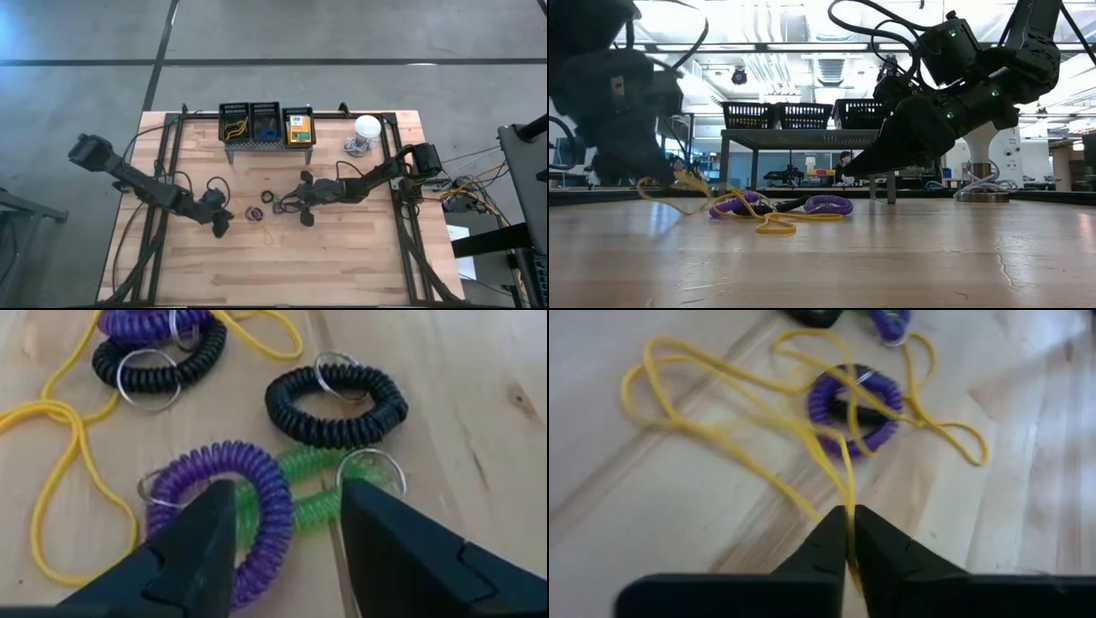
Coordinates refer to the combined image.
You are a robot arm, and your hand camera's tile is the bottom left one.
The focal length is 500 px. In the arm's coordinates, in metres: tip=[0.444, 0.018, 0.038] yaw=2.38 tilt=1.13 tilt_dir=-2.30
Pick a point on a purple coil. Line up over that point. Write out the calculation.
Purple coil: pixel (272, 512)
Spot straight below the gripper: (299, 603)
Error right in the image ~ -0.007 m
Error up in the image ~ 0.020 m
Image right, in the arm's axes = (cos(yaw), sin(yaw)) = (cos(2.38), sin(2.38)) = (-0.724, 0.690)
Image up, in the arm's axes = (-sin(yaw), cos(yaw)) = (-0.690, -0.724)
Move = error right * image right + error up * image up = -0.007 * (-0.724, 0.690) + 0.020 * (-0.690, -0.724) = (-0.009, -0.019) m
Goal = tip + move = (0.444, 0.018) + (-0.009, -0.019) = (0.435, -0.001) m
Length of the move = sqrt((-0.009)**2 + (-0.019)**2) = 0.021 m
Already lined up (within 0.02 m)? 0.021 >= 0.02, so no
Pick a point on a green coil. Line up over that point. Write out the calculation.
Green coil: pixel (317, 481)
Spot straight below the gripper: (299, 603)
Error right in the image ~ 0.009 m
Error up in the image ~ 0.042 m
Image right, in the arm's axes = (cos(yaw), sin(yaw)) = (cos(2.38), sin(2.38)) = (-0.724, 0.690)
Image up, in the arm's axes = (-sin(yaw), cos(yaw)) = (-0.690, -0.724)
Move = error right * image right + error up * image up = 0.009 * (-0.724, 0.690) + 0.042 * (-0.690, -0.724) = (-0.035, -0.024) m
Goal = tip + move = (0.444, 0.018) + (-0.035, -0.024) = (0.409, -0.006) m
Length of the move = sqrt((-0.035)**2 + (-0.024)**2) = 0.042 m
Already lined up (within 0.02 m)? 0.042 >= 0.02, so no
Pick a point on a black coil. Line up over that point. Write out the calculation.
Black coil: pixel (334, 405)
Spot straight below the gripper: (299, 603)
Error right in the image ~ 0.018 m
Error up in the image ~ 0.078 m
Image right, in the arm's axes = (cos(yaw), sin(yaw)) = (cos(2.38), sin(2.38)) = (-0.724, 0.690)
Image up, in the arm's axes = (-sin(yaw), cos(yaw)) = (-0.690, -0.724)
Move = error right * image right + error up * image up = 0.018 * (-0.724, 0.690) + 0.078 * (-0.690, -0.724) = (-0.067, -0.044) m
Goal = tip + move = (0.444, 0.018) + (-0.067, -0.044) = (0.377, -0.026) m
Length of the move = sqrt((-0.067)**2 + (-0.044)**2) = 0.080 m
Already lined up (within 0.02 m)? 0.080 >= 0.02, so no
